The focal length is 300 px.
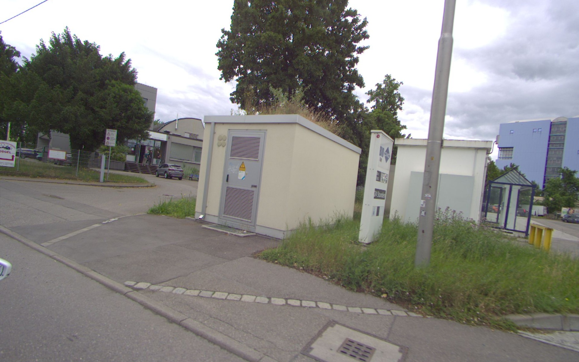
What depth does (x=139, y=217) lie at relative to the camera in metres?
8.25

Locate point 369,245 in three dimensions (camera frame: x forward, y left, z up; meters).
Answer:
(5.81, -1.53, -1.06)

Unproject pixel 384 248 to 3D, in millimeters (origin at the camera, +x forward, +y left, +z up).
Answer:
(5187, -1635, -995)

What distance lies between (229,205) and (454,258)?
17.1ft

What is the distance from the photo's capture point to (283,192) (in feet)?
22.9

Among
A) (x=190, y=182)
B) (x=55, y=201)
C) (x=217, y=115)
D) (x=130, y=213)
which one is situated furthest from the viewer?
(x=190, y=182)

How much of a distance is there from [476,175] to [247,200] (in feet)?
23.5

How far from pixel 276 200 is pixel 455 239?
388 centimetres

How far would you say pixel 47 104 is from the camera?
16.6 metres

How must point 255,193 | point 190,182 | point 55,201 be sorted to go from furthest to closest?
1. point 190,182
2. point 55,201
3. point 255,193

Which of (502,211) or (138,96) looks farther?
(138,96)

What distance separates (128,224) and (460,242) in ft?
24.3

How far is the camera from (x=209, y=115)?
26.4 ft

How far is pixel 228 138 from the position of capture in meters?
7.88

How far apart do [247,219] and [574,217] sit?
96.0 m

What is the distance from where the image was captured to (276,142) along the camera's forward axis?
23.4ft

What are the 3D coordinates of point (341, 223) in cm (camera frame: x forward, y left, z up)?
(754, -128, -84)

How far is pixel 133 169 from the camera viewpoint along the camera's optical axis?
3835 cm

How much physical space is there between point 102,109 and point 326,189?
59.1 ft

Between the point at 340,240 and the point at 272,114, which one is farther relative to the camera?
the point at 272,114

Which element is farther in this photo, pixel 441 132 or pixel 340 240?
pixel 340 240

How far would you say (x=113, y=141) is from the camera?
60.0ft

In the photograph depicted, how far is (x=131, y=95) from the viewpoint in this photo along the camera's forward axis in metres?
19.7
